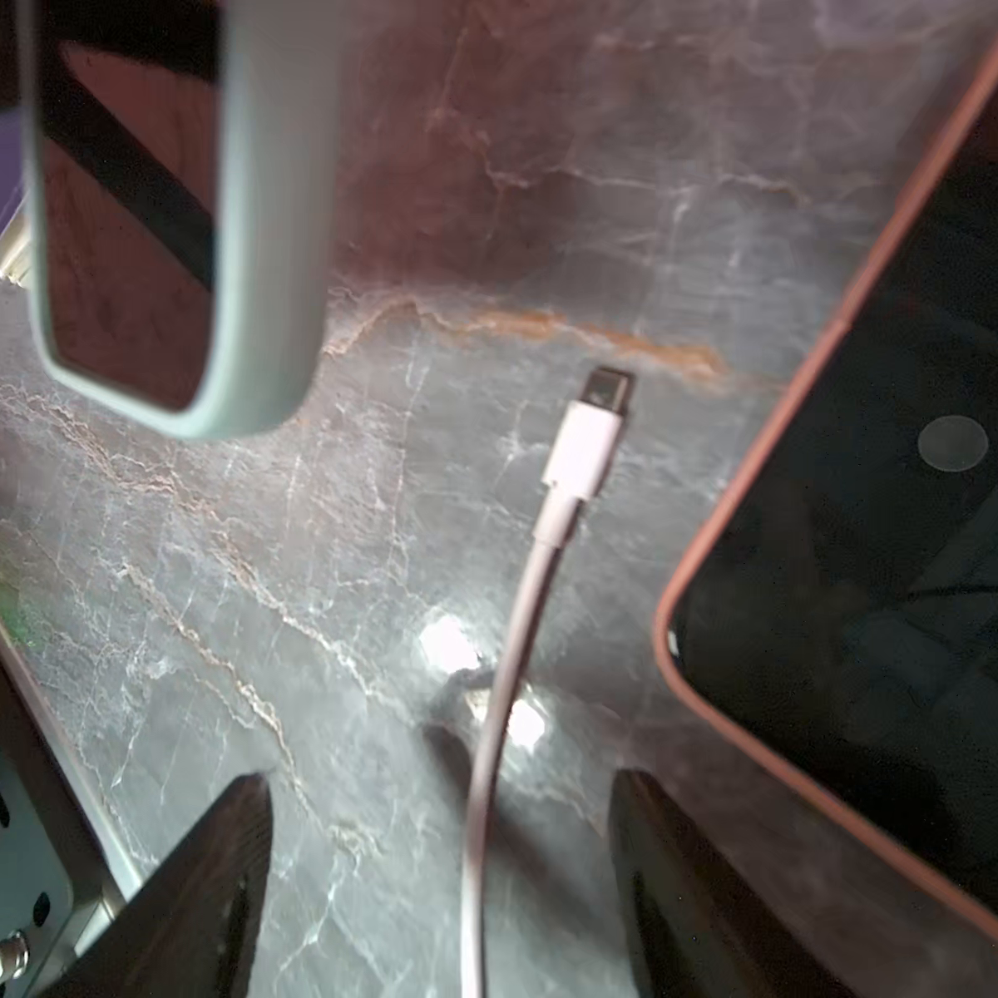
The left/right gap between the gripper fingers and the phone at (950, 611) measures 7.5 centimeters right.
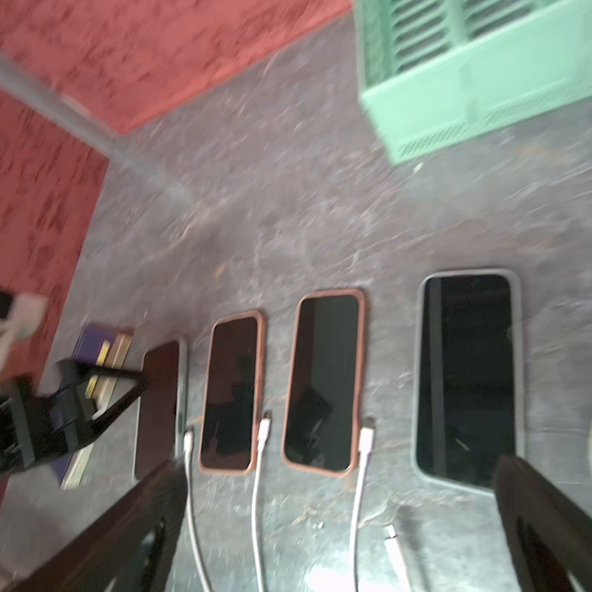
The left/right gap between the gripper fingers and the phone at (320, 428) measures 1.5 centimeters left.
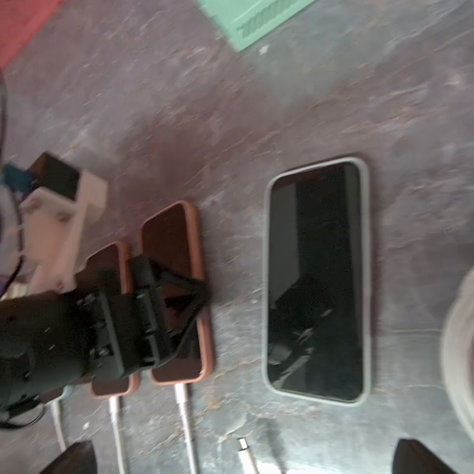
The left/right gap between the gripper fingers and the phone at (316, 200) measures 5.3 centimeters right.
